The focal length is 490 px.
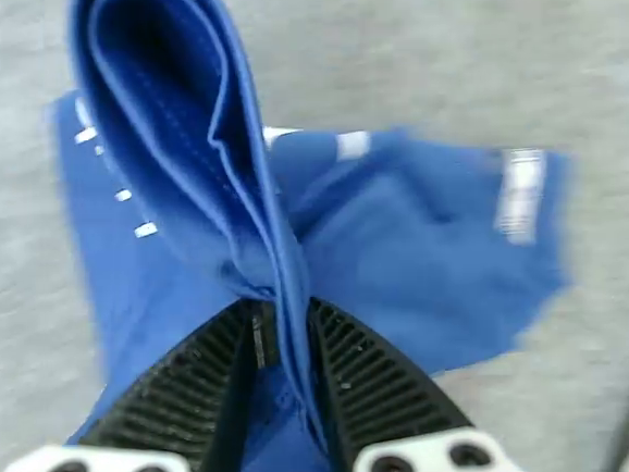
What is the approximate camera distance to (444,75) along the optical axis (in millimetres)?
222

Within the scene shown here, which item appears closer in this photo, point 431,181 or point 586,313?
point 431,181

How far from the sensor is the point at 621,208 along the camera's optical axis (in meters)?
0.251

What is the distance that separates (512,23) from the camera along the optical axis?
0.734 ft

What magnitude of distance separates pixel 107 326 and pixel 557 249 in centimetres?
19.8

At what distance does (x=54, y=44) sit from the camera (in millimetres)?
190

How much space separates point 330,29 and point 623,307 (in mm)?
204

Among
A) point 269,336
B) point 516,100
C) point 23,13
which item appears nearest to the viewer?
point 269,336

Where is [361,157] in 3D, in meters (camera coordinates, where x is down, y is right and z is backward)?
(-0.032, 0.019, -0.199)

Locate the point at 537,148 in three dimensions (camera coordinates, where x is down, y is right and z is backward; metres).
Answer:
(-0.042, 0.106, -0.236)

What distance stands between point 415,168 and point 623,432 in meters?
0.197

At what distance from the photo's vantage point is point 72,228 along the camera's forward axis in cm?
19.8

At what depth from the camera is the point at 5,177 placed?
19.5cm

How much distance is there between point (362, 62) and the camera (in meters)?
0.214

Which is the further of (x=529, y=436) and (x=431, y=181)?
(x=529, y=436)

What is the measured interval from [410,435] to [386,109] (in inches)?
6.47

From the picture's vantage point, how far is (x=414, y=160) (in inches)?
8.01

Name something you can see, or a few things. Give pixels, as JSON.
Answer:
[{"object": "blue shirt", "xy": [410, 249]}]
